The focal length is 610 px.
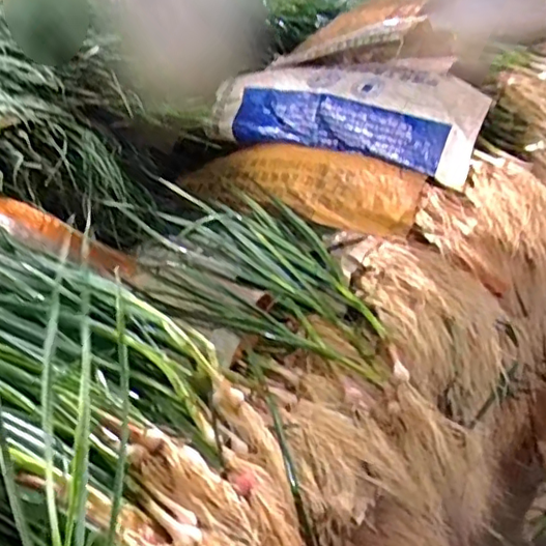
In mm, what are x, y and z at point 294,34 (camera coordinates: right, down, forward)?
(58, -641, 1636)

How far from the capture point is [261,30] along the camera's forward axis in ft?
5.62

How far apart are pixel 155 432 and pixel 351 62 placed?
2.876 feet

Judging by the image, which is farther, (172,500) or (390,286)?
(390,286)

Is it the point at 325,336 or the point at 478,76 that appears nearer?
the point at 325,336

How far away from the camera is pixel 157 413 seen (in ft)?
1.87

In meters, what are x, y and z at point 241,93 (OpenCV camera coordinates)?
(-0.060, -0.348, 1.185)

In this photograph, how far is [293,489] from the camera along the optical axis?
20.97 inches

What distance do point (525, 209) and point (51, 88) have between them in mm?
828

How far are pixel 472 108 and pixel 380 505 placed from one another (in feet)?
2.11

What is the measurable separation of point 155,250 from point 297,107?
1.198 ft

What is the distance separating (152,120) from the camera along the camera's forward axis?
117.7 cm

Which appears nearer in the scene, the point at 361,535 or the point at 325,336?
the point at 361,535

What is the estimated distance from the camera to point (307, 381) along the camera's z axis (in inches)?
26.61

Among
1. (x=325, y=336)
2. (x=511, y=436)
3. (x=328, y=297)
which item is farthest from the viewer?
(x=511, y=436)

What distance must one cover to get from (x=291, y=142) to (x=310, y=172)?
106 mm

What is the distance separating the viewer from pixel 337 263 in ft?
2.93

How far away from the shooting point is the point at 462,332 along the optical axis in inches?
30.96

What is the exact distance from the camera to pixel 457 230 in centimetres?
93.7

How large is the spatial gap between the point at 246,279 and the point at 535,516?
56.3cm

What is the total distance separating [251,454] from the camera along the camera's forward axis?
538mm

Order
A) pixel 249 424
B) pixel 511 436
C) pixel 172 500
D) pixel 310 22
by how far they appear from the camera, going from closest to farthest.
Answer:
1. pixel 172 500
2. pixel 249 424
3. pixel 511 436
4. pixel 310 22

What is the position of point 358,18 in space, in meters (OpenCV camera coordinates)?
(0.182, -0.540, 1.286)
